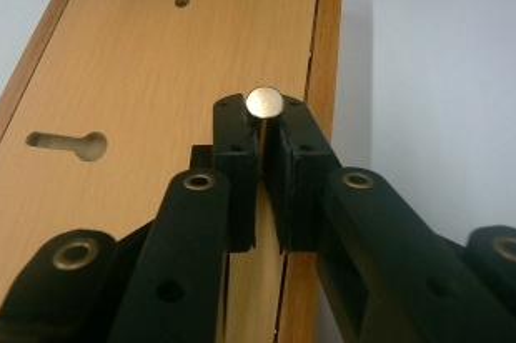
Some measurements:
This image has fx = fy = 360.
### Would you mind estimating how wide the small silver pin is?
1.1 centimetres.

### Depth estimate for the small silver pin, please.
10.0 centimetres.

